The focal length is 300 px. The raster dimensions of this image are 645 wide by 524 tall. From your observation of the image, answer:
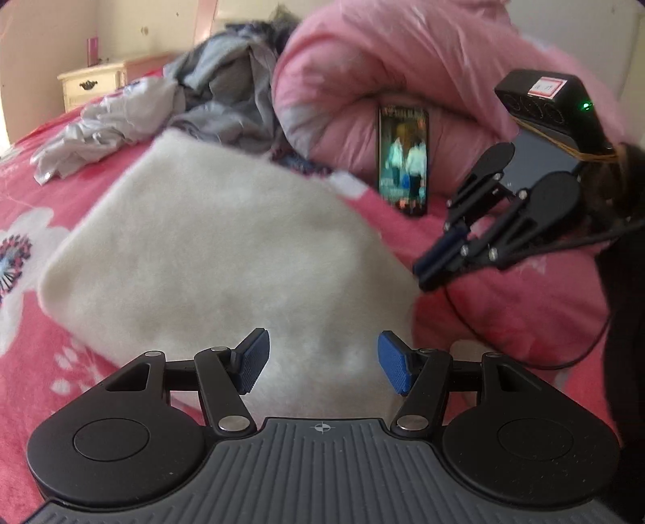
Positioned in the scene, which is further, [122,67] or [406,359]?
[122,67]

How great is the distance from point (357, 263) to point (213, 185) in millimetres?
127

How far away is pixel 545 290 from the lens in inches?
10.63

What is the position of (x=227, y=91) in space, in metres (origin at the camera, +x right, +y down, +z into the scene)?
(-0.156, -0.278, 0.407)

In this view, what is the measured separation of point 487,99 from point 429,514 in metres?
0.407

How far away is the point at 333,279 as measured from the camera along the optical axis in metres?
0.193

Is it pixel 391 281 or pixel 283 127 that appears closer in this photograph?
pixel 391 281

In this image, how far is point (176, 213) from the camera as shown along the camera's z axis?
0.671ft

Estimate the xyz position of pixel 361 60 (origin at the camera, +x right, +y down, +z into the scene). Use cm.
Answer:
(4.5, -24.8, 30.2)

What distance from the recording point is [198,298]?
184 millimetres

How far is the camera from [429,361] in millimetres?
90

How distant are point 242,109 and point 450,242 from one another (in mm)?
386

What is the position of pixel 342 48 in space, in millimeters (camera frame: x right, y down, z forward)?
(22, -264, 299)

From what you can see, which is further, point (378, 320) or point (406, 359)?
point (378, 320)

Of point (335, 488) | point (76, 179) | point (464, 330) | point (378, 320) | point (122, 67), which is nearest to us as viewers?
point (335, 488)

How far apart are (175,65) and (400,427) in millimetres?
660

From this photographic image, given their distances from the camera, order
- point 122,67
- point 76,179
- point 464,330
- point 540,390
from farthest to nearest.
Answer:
point 122,67, point 76,179, point 464,330, point 540,390

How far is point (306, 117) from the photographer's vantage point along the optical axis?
35.5 cm

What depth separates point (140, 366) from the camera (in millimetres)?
79

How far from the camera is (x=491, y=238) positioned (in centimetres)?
16.0

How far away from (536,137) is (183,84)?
0.542 metres

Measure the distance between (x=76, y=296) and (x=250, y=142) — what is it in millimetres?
300

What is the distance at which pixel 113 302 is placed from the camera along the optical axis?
0.176m
